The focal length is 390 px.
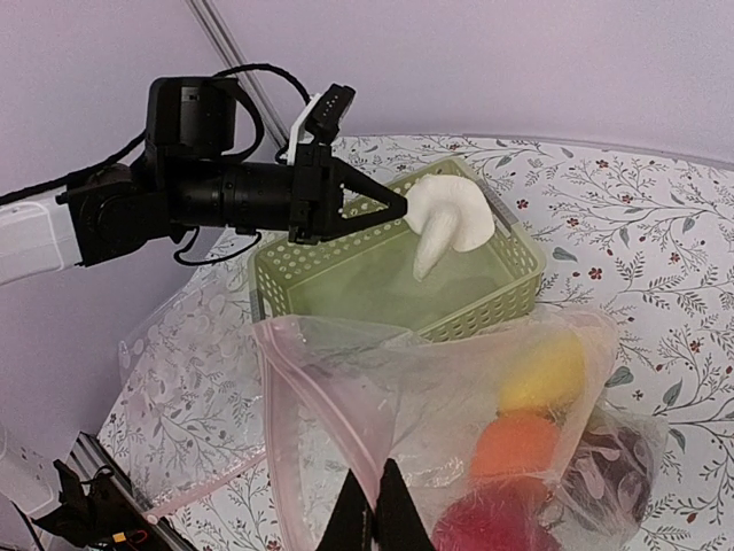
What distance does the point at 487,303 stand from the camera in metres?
0.338

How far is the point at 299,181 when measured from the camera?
0.285 m

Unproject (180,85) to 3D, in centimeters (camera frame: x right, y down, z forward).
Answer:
(-13.6, -13.6, 23.9)

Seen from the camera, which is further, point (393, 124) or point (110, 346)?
point (393, 124)

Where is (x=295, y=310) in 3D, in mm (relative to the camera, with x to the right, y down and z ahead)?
(-96, 49, 508)

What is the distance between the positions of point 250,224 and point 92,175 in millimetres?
138

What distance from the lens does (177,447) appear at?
44.6 cm

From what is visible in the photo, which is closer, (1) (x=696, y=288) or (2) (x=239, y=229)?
(2) (x=239, y=229)

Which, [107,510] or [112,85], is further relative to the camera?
[112,85]

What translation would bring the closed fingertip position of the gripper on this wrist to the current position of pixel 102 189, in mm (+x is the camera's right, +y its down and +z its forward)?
(-186, -110, 132)

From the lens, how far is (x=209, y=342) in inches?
21.05

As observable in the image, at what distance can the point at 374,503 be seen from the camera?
71 mm

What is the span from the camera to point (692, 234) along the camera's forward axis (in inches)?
14.35

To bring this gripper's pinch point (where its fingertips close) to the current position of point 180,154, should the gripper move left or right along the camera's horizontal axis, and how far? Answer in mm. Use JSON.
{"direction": "left", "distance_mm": 142}

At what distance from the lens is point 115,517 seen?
367 mm

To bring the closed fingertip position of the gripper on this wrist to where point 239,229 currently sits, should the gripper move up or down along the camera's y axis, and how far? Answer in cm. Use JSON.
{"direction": "up", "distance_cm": 8.9}

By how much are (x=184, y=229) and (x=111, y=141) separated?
0.387 meters

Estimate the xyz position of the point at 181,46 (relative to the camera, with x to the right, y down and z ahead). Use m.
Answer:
(-0.346, -0.420, 0.585)

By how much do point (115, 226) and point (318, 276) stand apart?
31.6cm

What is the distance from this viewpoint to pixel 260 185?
292 mm

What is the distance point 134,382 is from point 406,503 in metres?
0.625

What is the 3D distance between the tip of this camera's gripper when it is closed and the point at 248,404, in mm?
403

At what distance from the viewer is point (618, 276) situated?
1.244 feet

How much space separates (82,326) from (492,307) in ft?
2.015

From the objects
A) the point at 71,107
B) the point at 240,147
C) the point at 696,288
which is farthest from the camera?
the point at 240,147

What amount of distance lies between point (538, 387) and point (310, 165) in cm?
23.8

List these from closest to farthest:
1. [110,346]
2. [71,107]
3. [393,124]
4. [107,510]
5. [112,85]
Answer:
[107,510] < [71,107] < [112,85] < [110,346] < [393,124]
